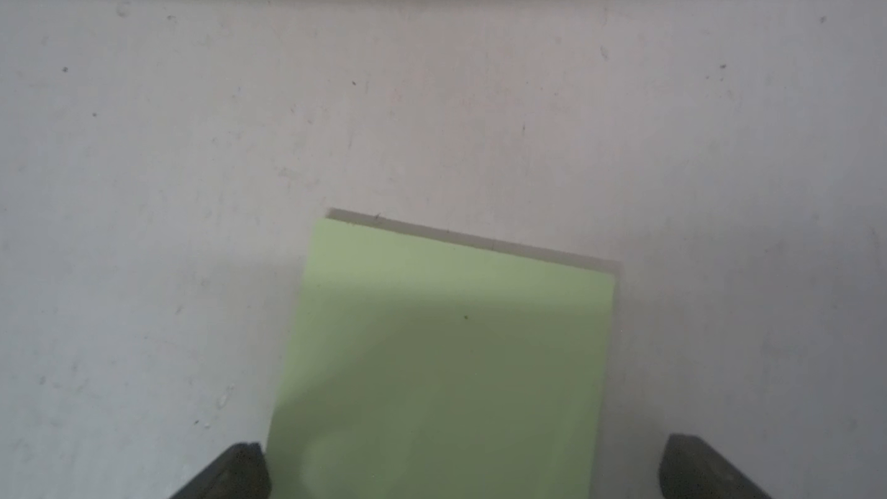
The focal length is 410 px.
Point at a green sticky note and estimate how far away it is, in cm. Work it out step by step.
Pixel: (432, 432)
Endpoints: (278, 392), (595, 434)
Size in pixels = sqrt((595 - 278)^2 + (434 - 392)^2) = 320 px
Physical size ≈ 7.6 cm
Depth = focal length * physical size / size in pixels = 410 * 7.6 / 320 = 9.7 cm
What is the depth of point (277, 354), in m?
0.105
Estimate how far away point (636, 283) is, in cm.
10.5
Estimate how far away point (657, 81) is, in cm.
11.2
